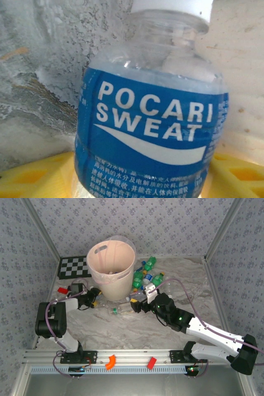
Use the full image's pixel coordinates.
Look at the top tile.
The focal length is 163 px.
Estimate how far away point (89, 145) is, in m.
0.064
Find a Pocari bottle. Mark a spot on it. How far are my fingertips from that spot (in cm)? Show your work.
Where the fingertips would meet: at (136, 160), depth: about 9.3 cm
Pocari bottle: at (152, 132), depth: about 5.7 cm
Ahead = object depth - fingertip depth = 5.7 - 9.3 = -3.6 cm
Right of the fingertips: about 0.5 cm
Down from the fingertips: about -2.3 cm
Total distance = sqrt(ahead^2 + right^2 + down^2) = sqrt((-3.6)^2 + 0.5^2 + (-2.3)^2) = 4.3 cm
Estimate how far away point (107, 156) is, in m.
0.061
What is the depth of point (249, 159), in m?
0.080
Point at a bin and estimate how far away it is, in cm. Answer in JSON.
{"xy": [243, 82], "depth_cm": 8.5}
